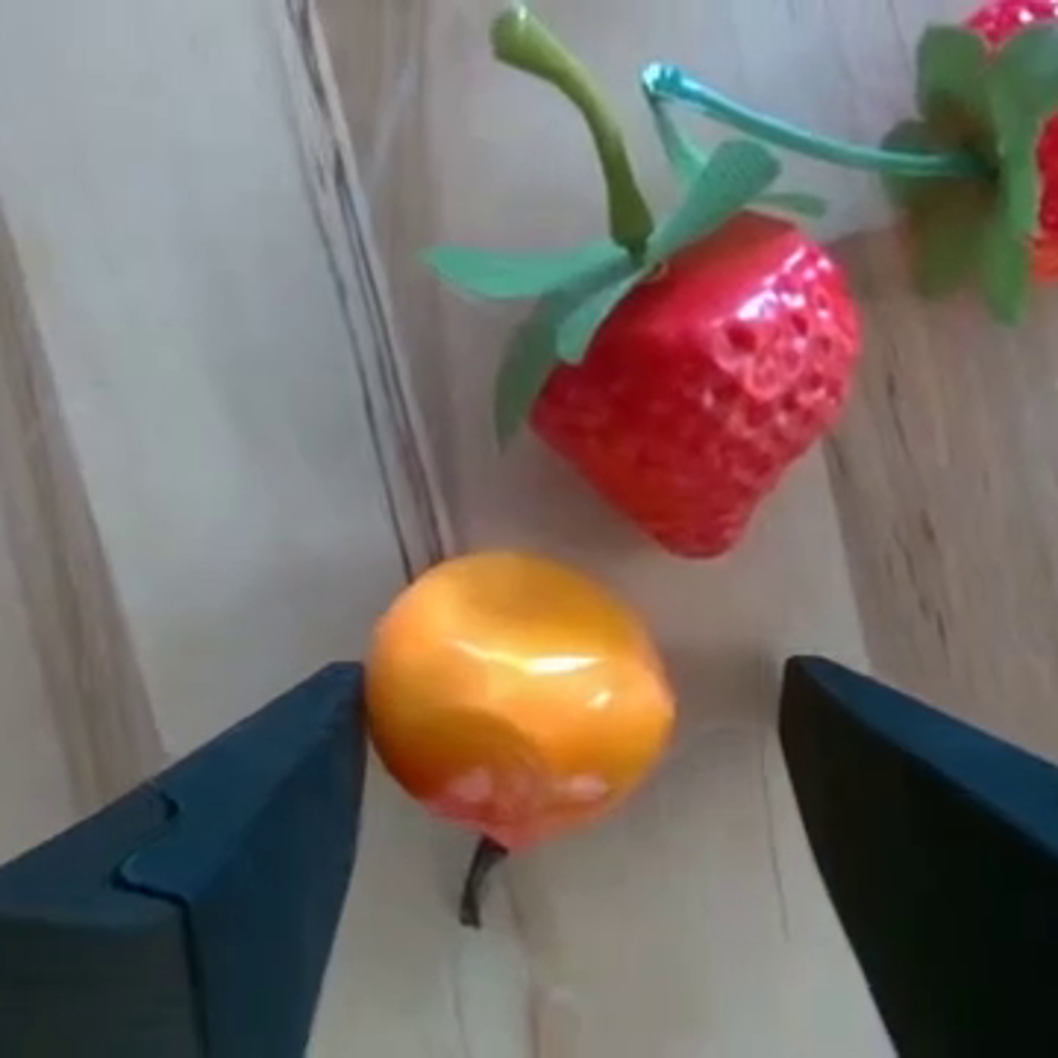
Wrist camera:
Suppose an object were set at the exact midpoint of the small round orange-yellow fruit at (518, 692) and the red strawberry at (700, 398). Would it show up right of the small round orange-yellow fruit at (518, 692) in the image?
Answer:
yes
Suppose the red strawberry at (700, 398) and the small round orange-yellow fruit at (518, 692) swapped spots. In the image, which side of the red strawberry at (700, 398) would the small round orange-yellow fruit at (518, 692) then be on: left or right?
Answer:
right
